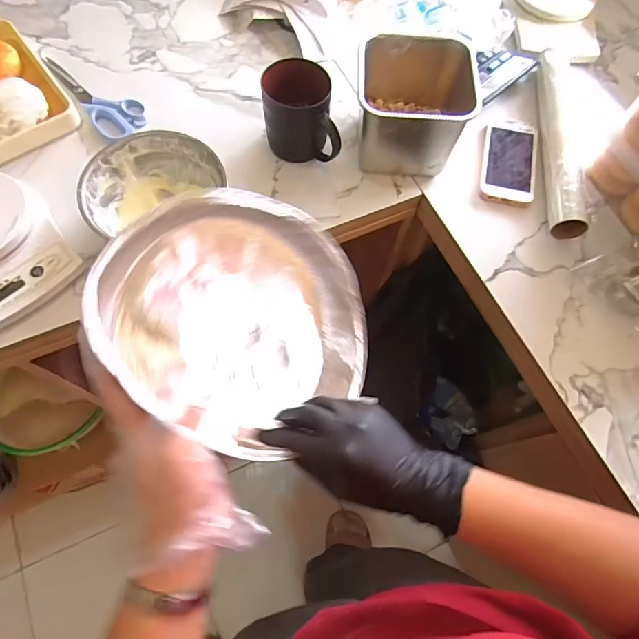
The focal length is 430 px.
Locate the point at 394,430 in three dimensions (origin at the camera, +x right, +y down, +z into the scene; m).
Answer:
(0.059, 0.086, 0.330)

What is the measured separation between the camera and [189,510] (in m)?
0.253

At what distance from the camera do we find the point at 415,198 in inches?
22.34

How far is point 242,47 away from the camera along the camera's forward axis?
647mm

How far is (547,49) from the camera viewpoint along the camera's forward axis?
0.620 meters

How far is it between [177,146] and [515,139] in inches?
17.52

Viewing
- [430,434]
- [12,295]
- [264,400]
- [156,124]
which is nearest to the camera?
[264,400]

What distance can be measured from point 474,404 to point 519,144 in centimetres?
47.5

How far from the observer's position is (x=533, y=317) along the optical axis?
1.633ft

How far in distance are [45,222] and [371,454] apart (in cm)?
45.3

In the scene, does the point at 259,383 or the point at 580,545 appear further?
the point at 259,383

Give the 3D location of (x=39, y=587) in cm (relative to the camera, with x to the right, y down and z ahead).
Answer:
(-70.3, 67.4, 107.0)

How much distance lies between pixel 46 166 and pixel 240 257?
361 mm

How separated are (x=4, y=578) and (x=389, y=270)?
1.201m

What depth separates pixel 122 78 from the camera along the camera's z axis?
60.5cm

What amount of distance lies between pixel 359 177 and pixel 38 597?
126.2cm

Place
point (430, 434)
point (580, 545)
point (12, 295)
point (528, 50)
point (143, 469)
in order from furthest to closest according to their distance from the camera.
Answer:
point (430, 434), point (528, 50), point (12, 295), point (580, 545), point (143, 469)

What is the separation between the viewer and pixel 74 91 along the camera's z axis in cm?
57.9

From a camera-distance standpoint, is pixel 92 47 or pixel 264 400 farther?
pixel 92 47

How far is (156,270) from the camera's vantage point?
0.334 metres

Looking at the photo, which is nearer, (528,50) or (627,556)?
(627,556)

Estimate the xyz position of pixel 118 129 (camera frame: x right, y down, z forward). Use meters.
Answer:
(-0.271, -0.257, 0.575)

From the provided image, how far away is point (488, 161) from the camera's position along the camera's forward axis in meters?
0.571
